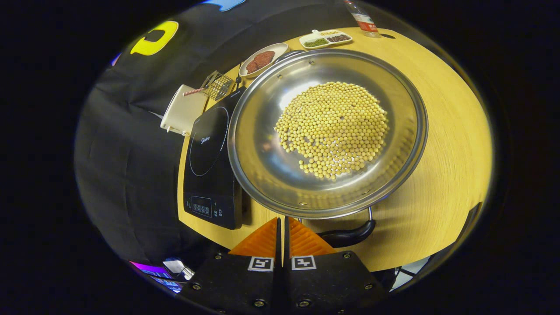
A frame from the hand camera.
Which is nearer in depth, point (332, 90) or the cooktop at (209, 152)? Of point (332, 90) and the cooktop at (209, 152), the shallower in depth is point (332, 90).
Is point (345, 176) nearer the camera than the bean-filled pot at (262, 144) is? yes
I want to know how far point (321, 148) is from the camera. Along the camera's viewing axis, point (321, 148) is 18.1 centimeters out.
What depth does the camera see point (308, 99) at? The range from the camera to point (308, 99) is 20.6 centimeters.
Measure how far point (321, 148) and the cooktop at (209, 152) are from each other. The distance of point (321, 148) from the cooktop at (209, 152) is about 22.3 centimeters.
Report the point-to-point distance between point (308, 99) and the bean-filled pot at (262, 144). The distance separating point (308, 99) and the bean-filled pot at (262, 144) is roughly 11.4 centimeters.
